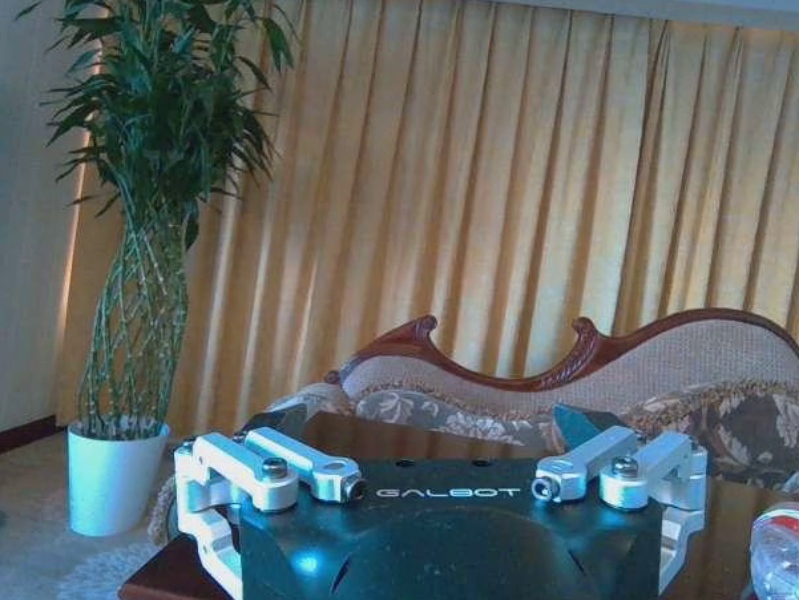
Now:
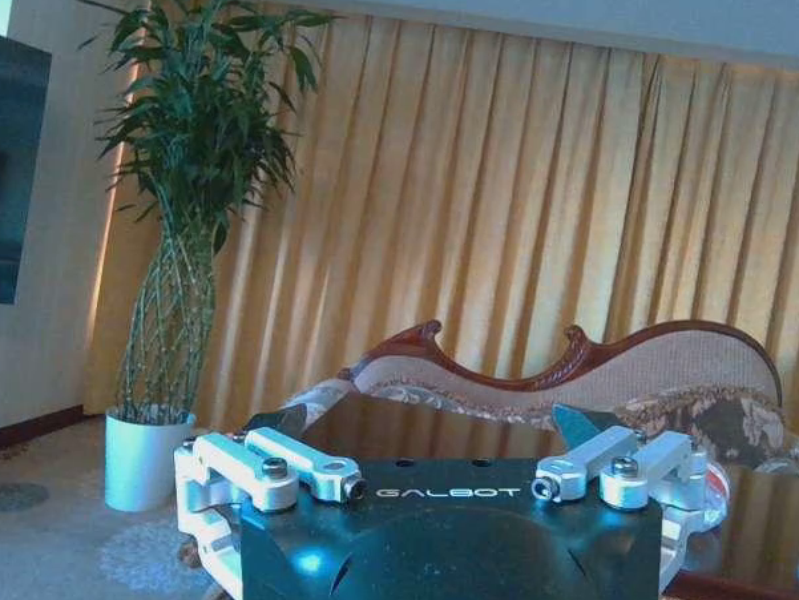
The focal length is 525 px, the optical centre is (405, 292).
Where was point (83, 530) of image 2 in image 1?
[40, 561]
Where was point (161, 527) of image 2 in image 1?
[131, 553]
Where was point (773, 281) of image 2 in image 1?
[793, 264]
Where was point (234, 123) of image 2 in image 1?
[199, 102]
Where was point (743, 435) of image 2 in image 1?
[778, 437]
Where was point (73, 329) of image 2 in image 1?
[39, 335]
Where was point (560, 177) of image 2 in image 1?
[562, 157]
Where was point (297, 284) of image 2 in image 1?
[280, 280]
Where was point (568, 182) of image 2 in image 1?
[570, 163]
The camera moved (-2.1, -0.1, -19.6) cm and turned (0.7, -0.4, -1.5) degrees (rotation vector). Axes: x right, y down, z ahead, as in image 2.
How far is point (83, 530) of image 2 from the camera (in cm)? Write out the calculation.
Same point in image 1: (40, 561)
Lens distortion: small
Without the rotation = (40, 561) rotated by (-0.7, 0.4, 1.5) degrees = (36, 558)
Parallax in x = 36 - 83 = -47 px
Pixels from centre = 36 - 405 = -369 px
Depth = (focal length × move right - pixels from centre × move ahead) / parallax = (525 × (-2.1) - (-369) × (-19.6)) / (-47) = (-1102.5 - 7232.4) / (-47) = -8334.9 / (-47) = 177.3 cm
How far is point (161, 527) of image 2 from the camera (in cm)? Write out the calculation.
Same point in image 1: (131, 553)
Lens distortion: small
Without the rotation = (131, 553) rotated by (-0.7, 0.4, 1.5) degrees = (127, 553)
Parallax in x = 127 - 161 = -34 px
Pixels from centre = 127 - 405 = -278 px
Depth = (focal length × move right - pixels from centre × move ahead) / parallax = (525 × (-2.1) - (-278) × (-19.6)) / (-34) = (-1102.5 - 5448.8) / (-34) = -6551.3 / (-34) = 192.7 cm
